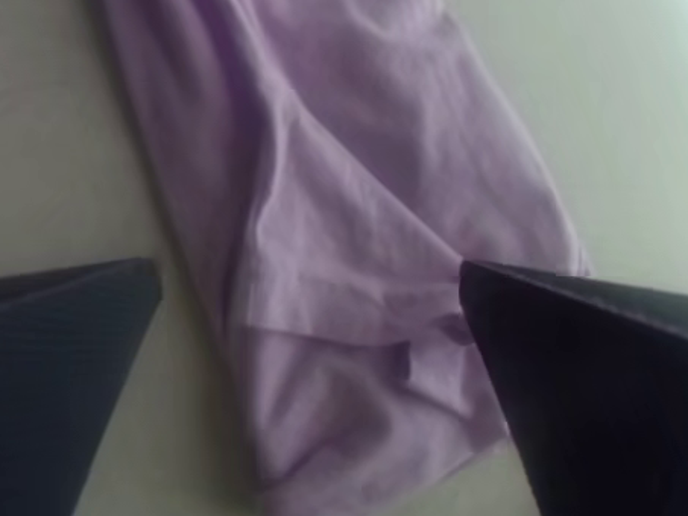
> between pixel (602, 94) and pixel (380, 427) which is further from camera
pixel (602, 94)
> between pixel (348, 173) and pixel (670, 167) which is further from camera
pixel (670, 167)
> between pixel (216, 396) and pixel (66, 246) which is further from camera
pixel (216, 396)
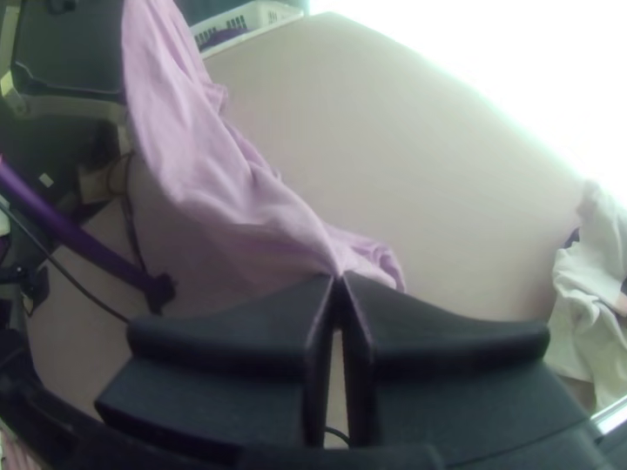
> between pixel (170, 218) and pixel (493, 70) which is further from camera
pixel (493, 70)
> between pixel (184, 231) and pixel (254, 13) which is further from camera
pixel (254, 13)
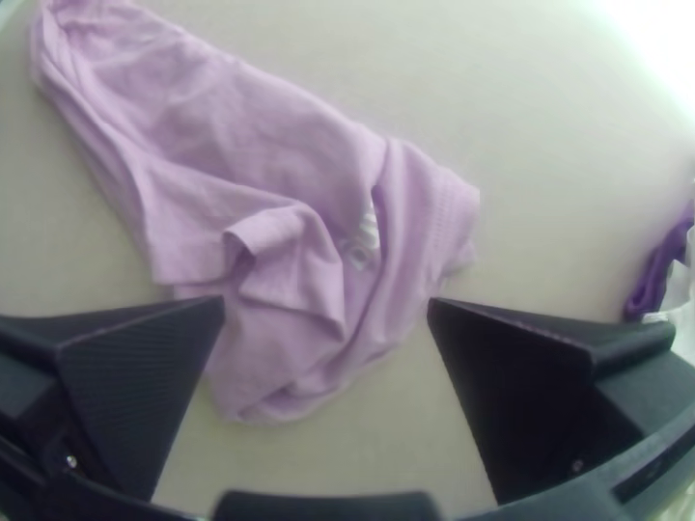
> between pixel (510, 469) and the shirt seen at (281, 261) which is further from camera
shirt seen at (281, 261)
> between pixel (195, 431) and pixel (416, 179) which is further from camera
pixel (195, 431)
